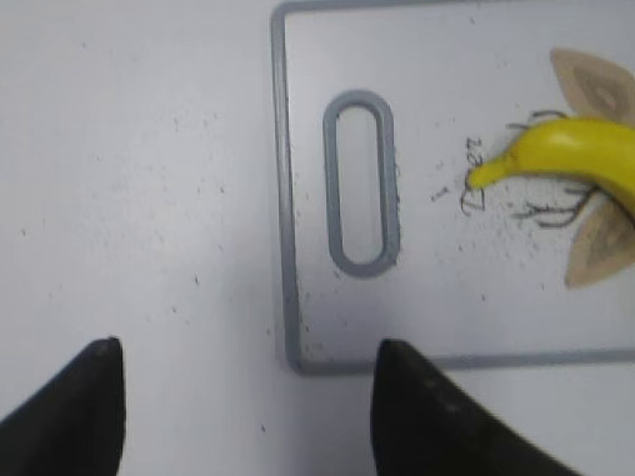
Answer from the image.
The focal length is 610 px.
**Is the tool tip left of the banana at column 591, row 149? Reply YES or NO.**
YES

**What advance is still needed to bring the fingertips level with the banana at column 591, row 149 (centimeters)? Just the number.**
21.7

